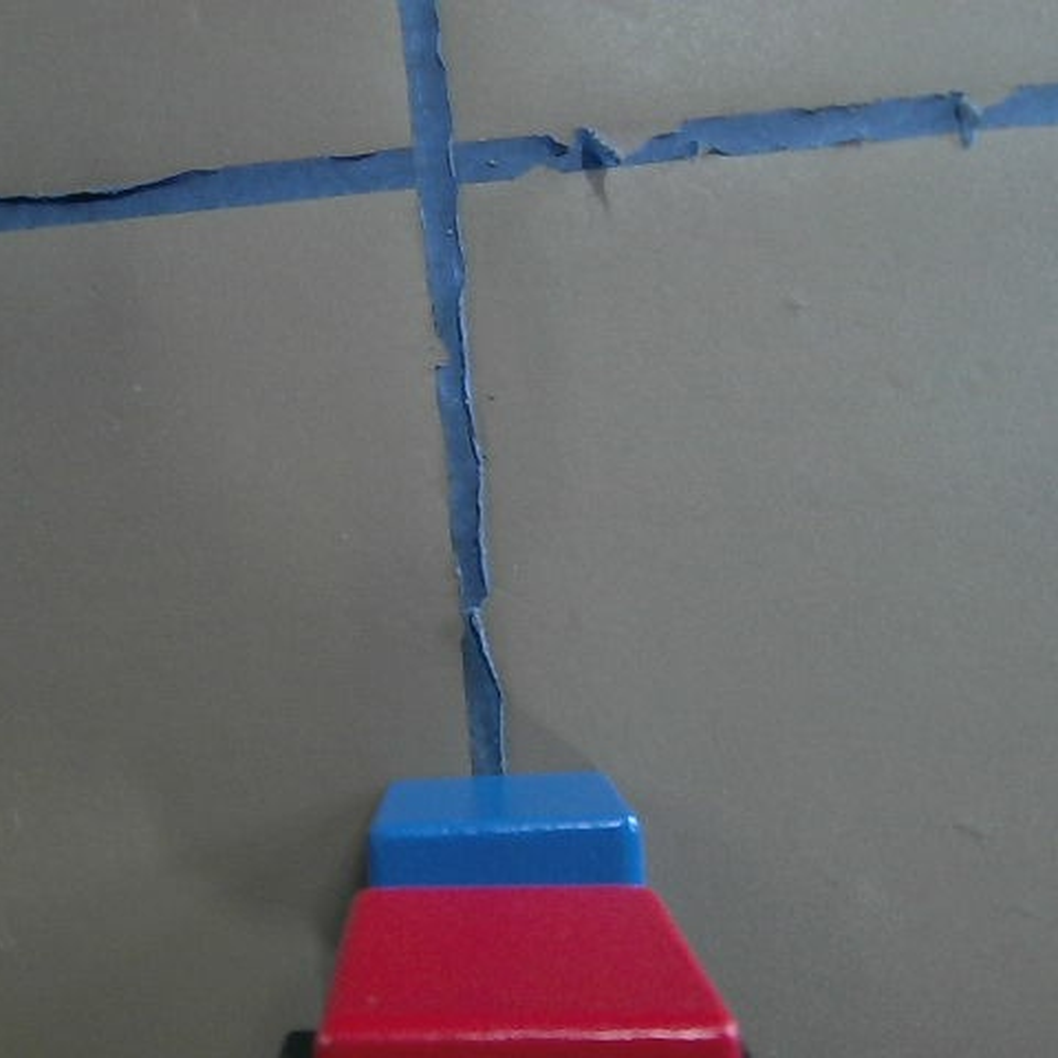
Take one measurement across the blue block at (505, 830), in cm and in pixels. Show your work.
Actual size ~ 4.9 cm
Edge pixels: (370, 832), (641, 829)
Apparent size = sqrt((641 - 370)**2 + (832 - 829)**2) = 271 px
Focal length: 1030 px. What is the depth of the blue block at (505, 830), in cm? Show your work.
Distance = focal length * actual size / apparent size = 1030 * 4.9 / 271 = 18.6 cm
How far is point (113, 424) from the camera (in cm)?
24.1
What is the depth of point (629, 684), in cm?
23.5
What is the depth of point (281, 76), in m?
0.24
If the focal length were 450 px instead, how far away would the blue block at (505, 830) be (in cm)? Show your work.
Distance = focal length * actual size / apparent size = 450 * 4.9 / 271 = 8.1 cm
